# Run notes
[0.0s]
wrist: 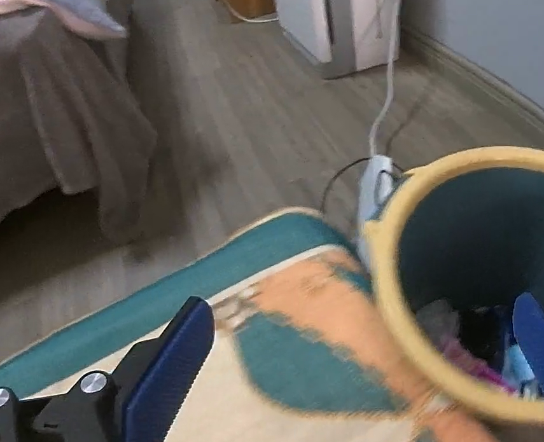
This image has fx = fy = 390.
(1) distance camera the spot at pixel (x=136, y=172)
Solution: ~777 millimeters.
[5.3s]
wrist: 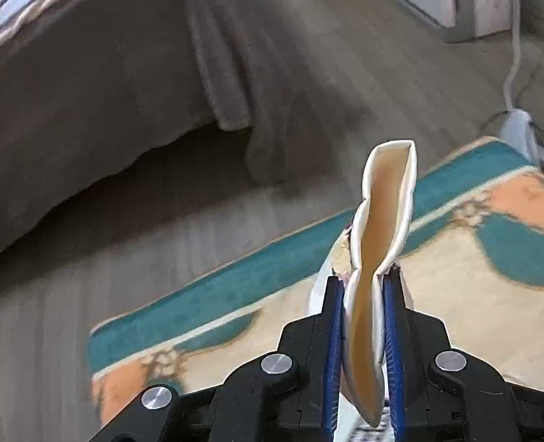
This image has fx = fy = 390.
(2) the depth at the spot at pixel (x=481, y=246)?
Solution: ~310 millimeters.
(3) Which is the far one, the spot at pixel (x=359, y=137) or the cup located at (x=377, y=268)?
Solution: The spot at pixel (x=359, y=137).
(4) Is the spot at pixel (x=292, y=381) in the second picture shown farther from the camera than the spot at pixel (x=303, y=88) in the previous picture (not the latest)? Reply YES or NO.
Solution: NO.
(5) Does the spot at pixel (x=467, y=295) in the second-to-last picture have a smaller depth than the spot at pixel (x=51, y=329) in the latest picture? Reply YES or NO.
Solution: YES.
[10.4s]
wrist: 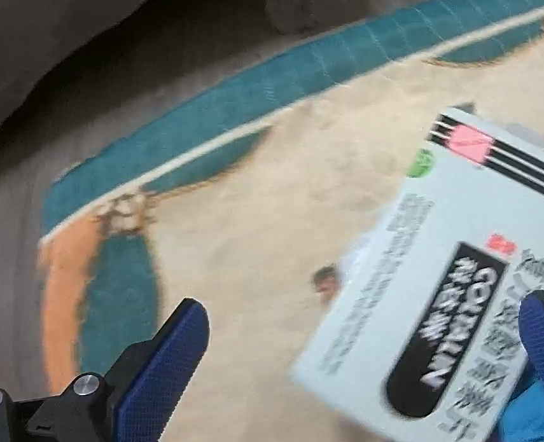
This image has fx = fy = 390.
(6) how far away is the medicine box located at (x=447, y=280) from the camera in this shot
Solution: ~121 millimeters.
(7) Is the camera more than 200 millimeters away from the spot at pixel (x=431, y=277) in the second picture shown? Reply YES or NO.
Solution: YES.
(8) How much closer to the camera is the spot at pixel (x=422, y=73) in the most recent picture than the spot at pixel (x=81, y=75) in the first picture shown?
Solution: 398 millimeters.
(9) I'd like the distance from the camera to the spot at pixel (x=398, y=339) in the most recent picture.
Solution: ~119 millimeters.
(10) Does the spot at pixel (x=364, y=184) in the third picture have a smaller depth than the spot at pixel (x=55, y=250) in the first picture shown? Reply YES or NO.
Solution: YES.
